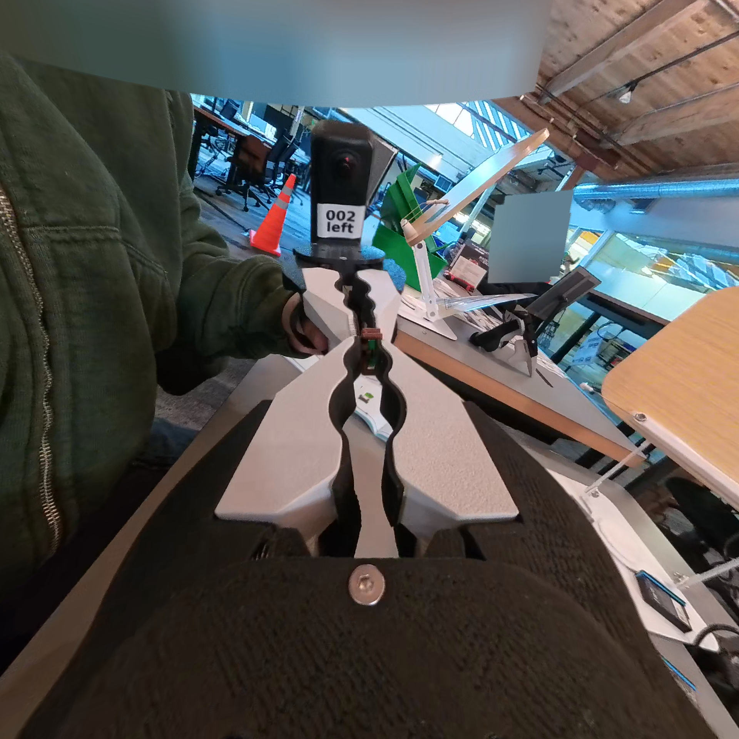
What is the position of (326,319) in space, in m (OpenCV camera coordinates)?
(-0.024, -0.028, 0.174)

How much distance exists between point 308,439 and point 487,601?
5.1cm

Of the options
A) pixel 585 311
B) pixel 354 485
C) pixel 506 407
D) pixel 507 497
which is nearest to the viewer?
pixel 507 497

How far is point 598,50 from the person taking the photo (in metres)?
3.555

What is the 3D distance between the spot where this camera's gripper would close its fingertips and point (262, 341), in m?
0.198

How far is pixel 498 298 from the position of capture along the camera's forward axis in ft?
2.100

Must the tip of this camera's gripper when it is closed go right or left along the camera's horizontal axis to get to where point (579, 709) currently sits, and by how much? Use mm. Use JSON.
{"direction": "right", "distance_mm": 26}

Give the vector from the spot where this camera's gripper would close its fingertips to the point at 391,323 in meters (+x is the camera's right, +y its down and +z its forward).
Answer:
(0.013, -0.013, 0.024)

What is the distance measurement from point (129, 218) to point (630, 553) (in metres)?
0.676

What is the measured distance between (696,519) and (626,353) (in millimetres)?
3385

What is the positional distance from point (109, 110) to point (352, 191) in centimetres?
15.4

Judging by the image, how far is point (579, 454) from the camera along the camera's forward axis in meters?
2.221

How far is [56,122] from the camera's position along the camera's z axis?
0.149 metres

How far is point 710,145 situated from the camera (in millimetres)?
3847

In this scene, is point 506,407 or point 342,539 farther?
point 506,407

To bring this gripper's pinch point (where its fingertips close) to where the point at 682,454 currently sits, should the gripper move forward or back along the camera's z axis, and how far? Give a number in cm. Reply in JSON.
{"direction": "forward", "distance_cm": 23.1}

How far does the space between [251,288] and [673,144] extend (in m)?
6.438

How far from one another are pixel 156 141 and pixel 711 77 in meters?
5.484

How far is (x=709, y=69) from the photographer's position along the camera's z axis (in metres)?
3.109

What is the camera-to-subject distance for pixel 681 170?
174.88 inches

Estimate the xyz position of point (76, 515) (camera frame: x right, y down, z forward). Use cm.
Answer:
(-19.0, 9.4, 20.0)

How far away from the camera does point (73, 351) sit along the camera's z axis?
0.566 ft

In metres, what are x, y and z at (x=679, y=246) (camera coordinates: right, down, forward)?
(4.387, -1.746, 4.387)

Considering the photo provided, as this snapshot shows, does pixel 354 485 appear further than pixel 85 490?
Yes

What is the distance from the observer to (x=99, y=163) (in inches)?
6.70

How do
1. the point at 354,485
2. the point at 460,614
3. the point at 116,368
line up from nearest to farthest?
1. the point at 460,614
2. the point at 116,368
3. the point at 354,485
